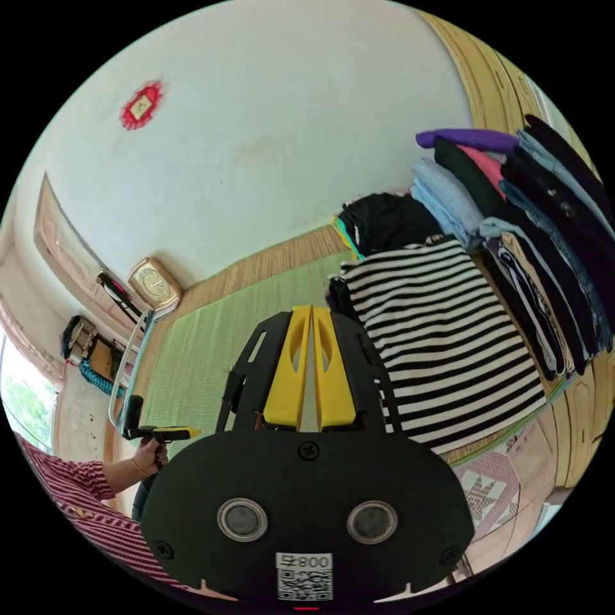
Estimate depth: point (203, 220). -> 940mm
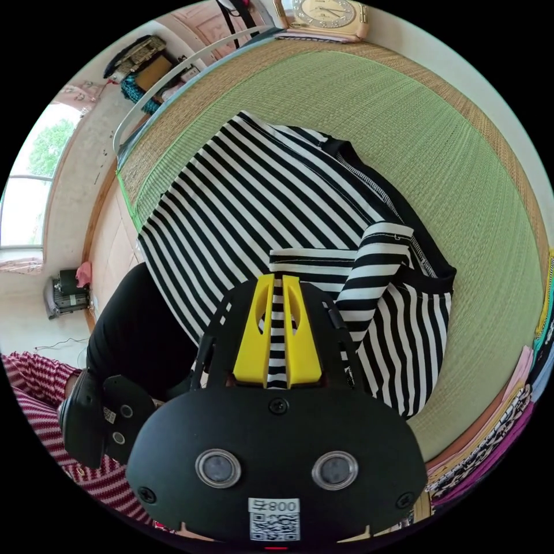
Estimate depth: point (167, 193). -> 254mm
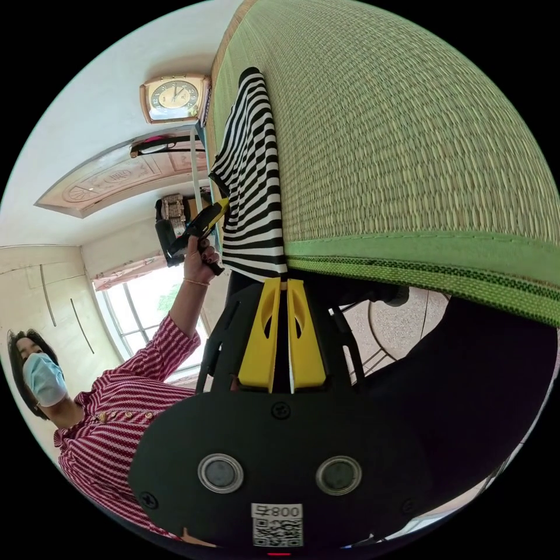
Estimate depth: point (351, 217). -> 123mm
